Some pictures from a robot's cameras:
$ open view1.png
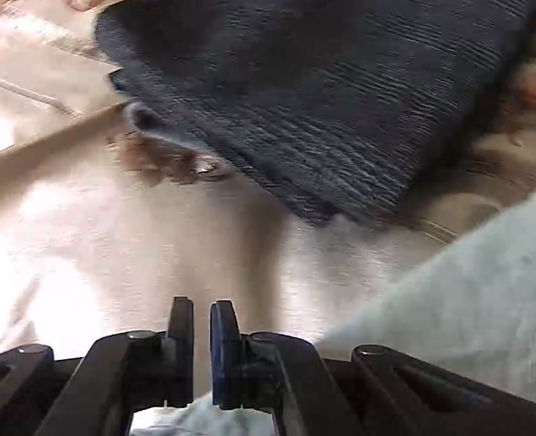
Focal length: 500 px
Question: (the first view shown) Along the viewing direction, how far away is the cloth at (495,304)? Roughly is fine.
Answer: 16 centimetres, roughly.

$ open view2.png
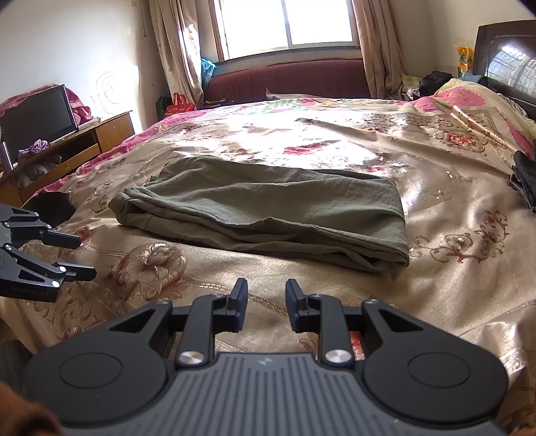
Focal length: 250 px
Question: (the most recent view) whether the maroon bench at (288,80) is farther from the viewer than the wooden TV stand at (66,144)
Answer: yes

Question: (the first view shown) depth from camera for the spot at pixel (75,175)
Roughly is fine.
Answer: Roughly 25 centimetres.

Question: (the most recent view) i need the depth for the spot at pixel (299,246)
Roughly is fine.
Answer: About 23 centimetres from the camera.

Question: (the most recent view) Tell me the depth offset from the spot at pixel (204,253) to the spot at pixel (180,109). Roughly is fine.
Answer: I'd say 207 centimetres.

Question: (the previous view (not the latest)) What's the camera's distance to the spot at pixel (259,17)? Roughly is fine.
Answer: 24 centimetres.

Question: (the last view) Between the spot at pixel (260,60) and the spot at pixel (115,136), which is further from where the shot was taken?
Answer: It's the spot at pixel (260,60).

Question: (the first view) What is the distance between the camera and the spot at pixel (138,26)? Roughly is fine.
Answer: Its depth is about 23 centimetres.

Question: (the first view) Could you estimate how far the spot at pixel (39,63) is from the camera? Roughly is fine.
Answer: I'd say 31 centimetres.

